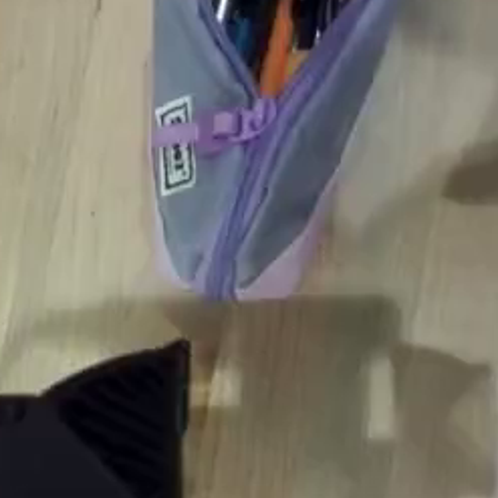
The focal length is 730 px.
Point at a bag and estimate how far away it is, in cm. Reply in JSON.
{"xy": [246, 148], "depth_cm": 28.0}
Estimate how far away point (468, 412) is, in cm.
35.3
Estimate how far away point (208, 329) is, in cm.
36.2
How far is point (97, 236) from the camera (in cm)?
36.9
